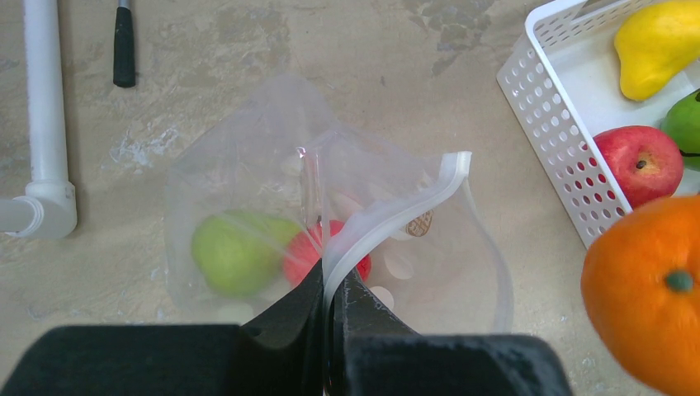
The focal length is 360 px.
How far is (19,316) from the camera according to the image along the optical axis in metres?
0.315

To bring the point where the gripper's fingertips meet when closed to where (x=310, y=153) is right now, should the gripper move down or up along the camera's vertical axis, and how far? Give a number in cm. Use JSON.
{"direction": "up", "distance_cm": 7.0}

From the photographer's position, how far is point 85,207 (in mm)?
331

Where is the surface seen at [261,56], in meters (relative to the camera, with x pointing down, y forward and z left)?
(-0.148, 0.360, 0.096)

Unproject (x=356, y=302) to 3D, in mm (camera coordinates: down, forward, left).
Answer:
(26, 93, 0)

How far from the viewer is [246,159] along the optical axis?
0.342 meters

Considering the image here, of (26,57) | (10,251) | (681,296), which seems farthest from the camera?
(26,57)

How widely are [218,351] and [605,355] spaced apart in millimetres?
410

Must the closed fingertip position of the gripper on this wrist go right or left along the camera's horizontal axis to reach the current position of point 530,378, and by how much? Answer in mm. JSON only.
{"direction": "right", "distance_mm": 23}

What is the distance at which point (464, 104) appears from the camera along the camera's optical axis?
0.361 meters

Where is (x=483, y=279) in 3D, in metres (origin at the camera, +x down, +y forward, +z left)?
(0.074, 0.335, -0.121)

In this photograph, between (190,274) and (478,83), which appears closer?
(190,274)

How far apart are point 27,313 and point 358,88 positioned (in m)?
0.370

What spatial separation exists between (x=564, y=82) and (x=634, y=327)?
1.073 ft

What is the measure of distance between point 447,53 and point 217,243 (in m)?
0.292

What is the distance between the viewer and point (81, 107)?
34.5cm

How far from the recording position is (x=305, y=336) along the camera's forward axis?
2.71 inches

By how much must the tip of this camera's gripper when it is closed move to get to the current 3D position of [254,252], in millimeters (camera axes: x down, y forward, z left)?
(15, 123, 69)

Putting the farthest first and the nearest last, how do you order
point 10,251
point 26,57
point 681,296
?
point 26,57 > point 10,251 > point 681,296

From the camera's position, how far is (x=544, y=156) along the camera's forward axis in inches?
13.49

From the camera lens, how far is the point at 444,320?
327mm

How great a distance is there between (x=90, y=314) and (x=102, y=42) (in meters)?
0.267

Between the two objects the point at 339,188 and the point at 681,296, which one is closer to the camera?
the point at 681,296

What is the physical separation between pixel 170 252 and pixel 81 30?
0.247 m

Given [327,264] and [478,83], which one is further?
[478,83]

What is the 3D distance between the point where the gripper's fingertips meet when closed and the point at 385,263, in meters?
0.188

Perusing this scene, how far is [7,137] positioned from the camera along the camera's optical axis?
33.9 centimetres
